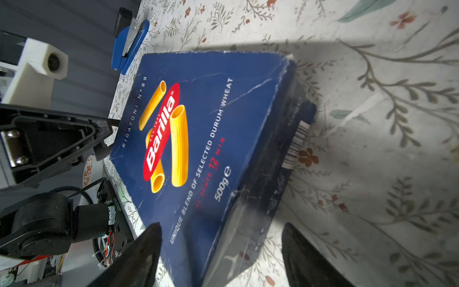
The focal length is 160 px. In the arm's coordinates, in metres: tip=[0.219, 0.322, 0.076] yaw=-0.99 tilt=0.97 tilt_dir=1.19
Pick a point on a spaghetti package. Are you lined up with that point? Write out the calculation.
Spaghetti package: at (219, 115)
Spot straight below the gripper: (219, 231)
Gap right in the picture ~ 0.008 m
Gap up in the picture ~ 0.064 m
Picture right, in the arm's axes = (cos(yaw), sin(yaw)) = (cos(-0.99), sin(-0.99)) = (0.549, -0.836)
Picture up, in the arm's axes = (-sin(yaw), cos(yaw)) = (0.836, 0.549)
Move = gap right * picture right + gap up * picture up = 0.008 * (0.549, -0.836) + 0.064 * (0.836, 0.549) = (0.058, 0.028) m
Goal = tip + move = (0.219, 0.322) + (0.058, 0.028) = (0.277, 0.350) m
Distance to move = sqrt(0.058**2 + 0.028**2) = 0.064 m
Lined up (within 0.02 m)? 0.064 >= 0.02, so no
